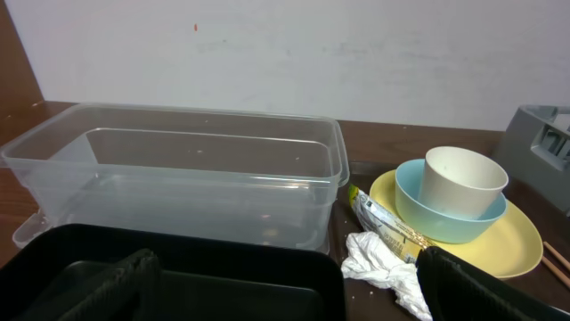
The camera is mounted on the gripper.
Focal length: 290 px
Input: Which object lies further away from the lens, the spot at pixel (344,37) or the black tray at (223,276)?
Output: spot at pixel (344,37)
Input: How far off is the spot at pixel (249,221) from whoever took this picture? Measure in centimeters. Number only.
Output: 28
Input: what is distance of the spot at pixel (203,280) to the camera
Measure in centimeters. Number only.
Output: 27
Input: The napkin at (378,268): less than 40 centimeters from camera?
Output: Yes.
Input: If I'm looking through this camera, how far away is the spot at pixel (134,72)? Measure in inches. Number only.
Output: 23
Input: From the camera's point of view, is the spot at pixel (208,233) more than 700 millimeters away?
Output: No.
